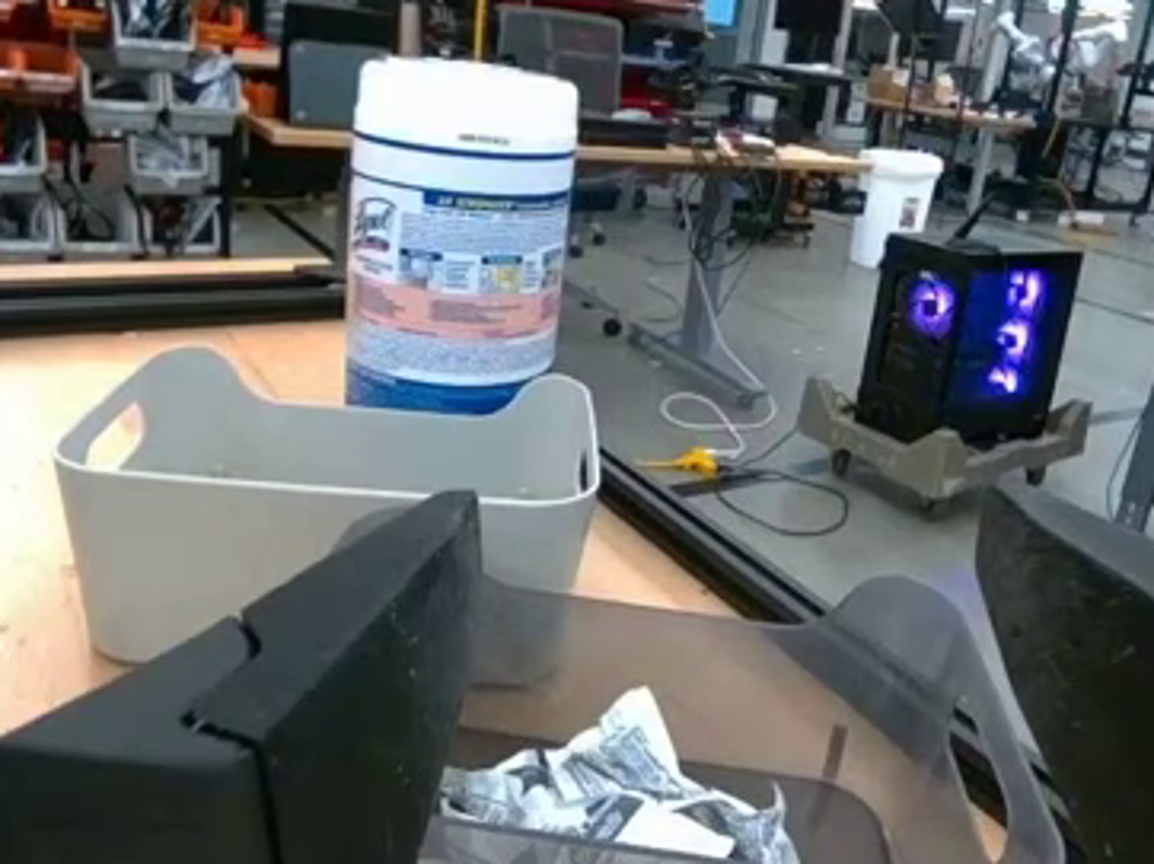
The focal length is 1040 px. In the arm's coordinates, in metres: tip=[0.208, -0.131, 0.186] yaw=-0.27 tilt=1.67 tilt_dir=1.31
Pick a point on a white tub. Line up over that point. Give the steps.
White tub: pixel (457, 234)
Going straight down, the gripper lands: below the image
Gap right in the image: about -0.085 m
Gap up in the image: about 0.386 m
Image right, in the arm's axes = (cos(yaw), sin(yaw)) = (cos(-0.27), sin(-0.27)) = (0.964, -0.267)
Image up, in the arm's axes = (-sin(yaw), cos(yaw)) = (0.267, 0.964)
Move = gap right * image right + gap up * image up = -0.085 * (0.964, -0.267) + 0.386 * (0.267, 0.964) = (0.021, 0.395) m
New position = tip + move = (0.208, -0.131) + (0.021, 0.395) = (0.229, 0.264) m
Length of the move = sqrt(0.021^2 + 0.395^2) = 0.396 m
Lined up to begin with (within 0.02 m)? 0.396 >= 0.02, so no
